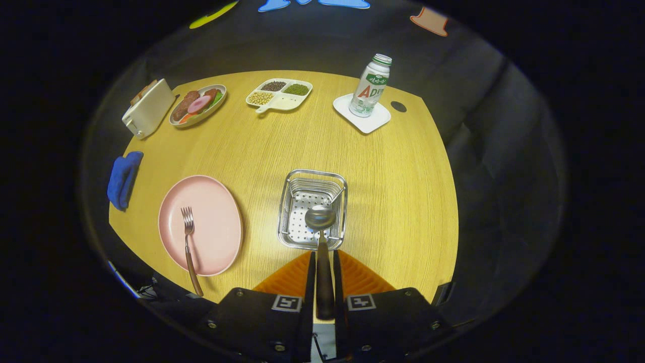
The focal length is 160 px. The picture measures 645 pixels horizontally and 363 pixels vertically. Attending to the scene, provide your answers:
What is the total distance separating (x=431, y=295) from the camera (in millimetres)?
241

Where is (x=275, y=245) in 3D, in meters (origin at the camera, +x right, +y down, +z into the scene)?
(-0.086, 0.111, 0.257)

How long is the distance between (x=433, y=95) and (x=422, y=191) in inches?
21.07

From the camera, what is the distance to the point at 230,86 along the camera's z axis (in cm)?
40.2

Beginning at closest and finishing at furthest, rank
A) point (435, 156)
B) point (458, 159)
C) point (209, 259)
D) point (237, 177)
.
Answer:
point (209, 259), point (237, 177), point (435, 156), point (458, 159)

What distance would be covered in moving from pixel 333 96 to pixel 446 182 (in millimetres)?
430

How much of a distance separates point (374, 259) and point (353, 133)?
32.1cm

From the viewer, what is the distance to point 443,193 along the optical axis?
347 millimetres

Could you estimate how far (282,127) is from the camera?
352mm

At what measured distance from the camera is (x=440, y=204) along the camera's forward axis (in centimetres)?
33.3

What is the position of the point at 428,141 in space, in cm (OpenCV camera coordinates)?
(30.7, -16.1, 40.9)

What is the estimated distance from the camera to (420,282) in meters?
0.26

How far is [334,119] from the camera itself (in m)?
0.38

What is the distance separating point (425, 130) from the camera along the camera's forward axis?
0.43 m

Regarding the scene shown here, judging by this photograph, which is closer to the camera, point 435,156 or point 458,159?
point 435,156

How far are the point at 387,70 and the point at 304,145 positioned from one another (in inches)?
10.54

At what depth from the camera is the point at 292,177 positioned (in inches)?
12.18

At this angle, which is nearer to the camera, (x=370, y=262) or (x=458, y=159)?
(x=370, y=262)

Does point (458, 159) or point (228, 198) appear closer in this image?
point (228, 198)

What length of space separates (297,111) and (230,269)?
0.43 metres

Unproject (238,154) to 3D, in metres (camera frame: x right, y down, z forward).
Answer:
(-0.186, -0.082, 0.310)

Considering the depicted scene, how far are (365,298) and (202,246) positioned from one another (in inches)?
11.84

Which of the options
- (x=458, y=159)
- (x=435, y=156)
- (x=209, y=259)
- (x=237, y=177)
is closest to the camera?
(x=209, y=259)
